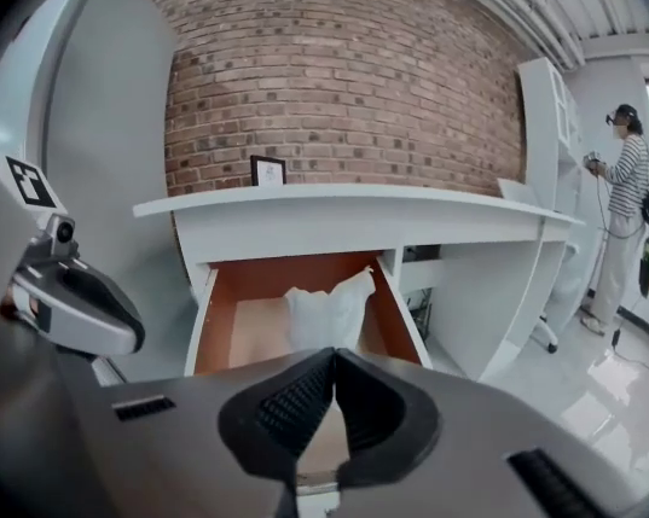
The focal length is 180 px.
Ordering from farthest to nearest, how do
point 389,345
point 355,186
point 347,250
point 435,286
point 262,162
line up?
1. point 435,286
2. point 262,162
3. point 389,345
4. point 347,250
5. point 355,186

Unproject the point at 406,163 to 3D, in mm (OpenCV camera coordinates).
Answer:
(380, -452, 747)

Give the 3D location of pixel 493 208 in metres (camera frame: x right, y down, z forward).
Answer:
(0.320, -0.098, 0.258)

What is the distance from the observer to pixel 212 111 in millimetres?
553

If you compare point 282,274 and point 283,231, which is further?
point 282,274

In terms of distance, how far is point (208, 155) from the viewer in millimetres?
615

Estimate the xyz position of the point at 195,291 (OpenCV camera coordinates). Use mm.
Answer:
(-200, 50, 250)

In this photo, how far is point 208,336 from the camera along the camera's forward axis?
228 mm

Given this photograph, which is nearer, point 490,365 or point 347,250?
point 347,250

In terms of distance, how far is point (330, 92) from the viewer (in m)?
0.595

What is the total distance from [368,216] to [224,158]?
2.293ft

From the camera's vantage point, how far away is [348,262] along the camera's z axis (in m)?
0.327

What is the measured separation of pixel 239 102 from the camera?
560mm

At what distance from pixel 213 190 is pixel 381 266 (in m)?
0.725

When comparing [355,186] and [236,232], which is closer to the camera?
[355,186]

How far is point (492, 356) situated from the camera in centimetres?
50.0

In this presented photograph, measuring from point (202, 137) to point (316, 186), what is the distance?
2.520 feet

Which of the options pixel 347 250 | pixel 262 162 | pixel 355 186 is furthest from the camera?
pixel 262 162

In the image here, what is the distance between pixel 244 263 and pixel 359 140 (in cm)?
70.1

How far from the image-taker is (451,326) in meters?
0.730

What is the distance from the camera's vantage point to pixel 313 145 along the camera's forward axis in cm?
67.0

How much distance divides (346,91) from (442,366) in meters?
1.344

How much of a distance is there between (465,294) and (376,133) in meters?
0.800
